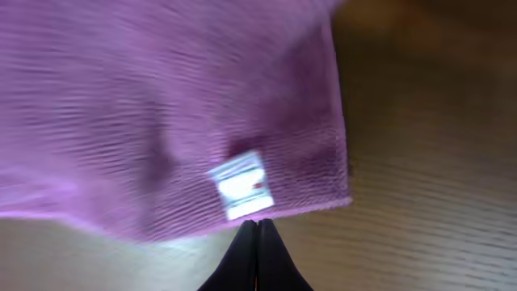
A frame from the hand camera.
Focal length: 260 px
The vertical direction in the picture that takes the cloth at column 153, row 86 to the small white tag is down.
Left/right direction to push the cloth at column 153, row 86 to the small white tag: right.
